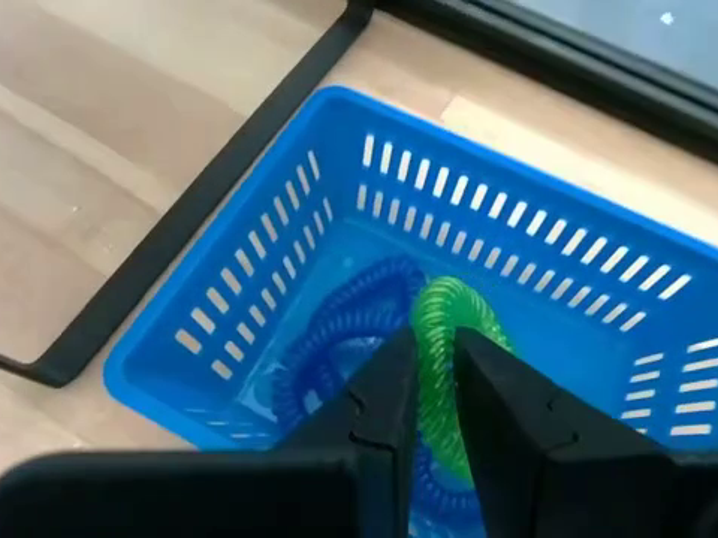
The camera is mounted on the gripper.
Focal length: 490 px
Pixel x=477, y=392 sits 3.3 inches from the camera.
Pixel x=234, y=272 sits 5.8 inches from the camera.
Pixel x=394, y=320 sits 6.9 inches from the camera.
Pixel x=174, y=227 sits 7.9 inches from the camera.
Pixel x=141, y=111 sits 9.0 inches from the camera.
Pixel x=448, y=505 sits 5.6 inches from the camera.
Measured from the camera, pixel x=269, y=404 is 6.8 inches away.
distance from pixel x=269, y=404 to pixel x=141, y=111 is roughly 5.9 inches
